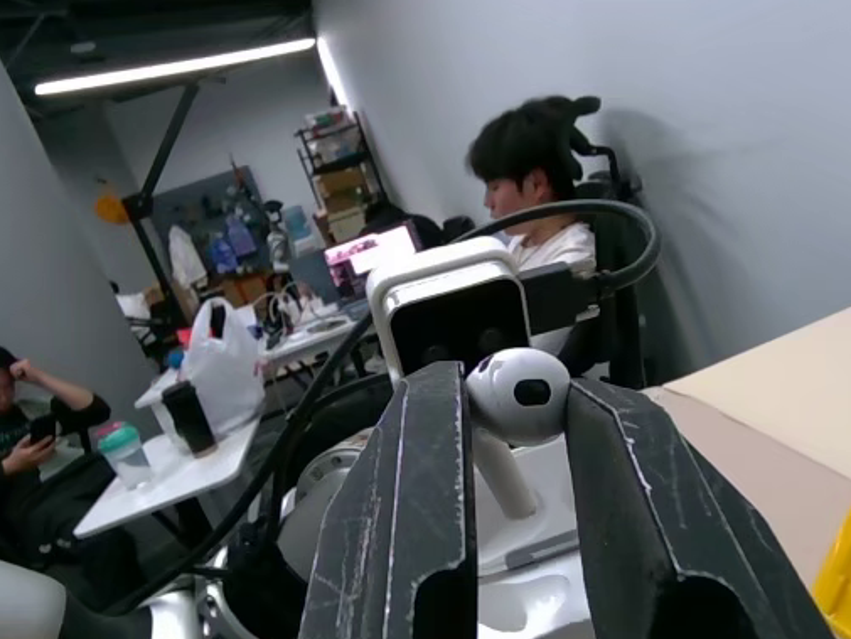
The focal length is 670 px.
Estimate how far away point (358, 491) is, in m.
0.067
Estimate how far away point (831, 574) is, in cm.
31.8
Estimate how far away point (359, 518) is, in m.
0.063
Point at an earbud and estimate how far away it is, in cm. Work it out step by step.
Location: (518, 388)
Endpoints: (518, 348), (518, 444)
Apparent size = 444 - 348 = 96 px
Actual size: about 1.5 cm
Depth = focal length * actual size / apparent size = 670 * 1.5 / 96 = 10.5 cm
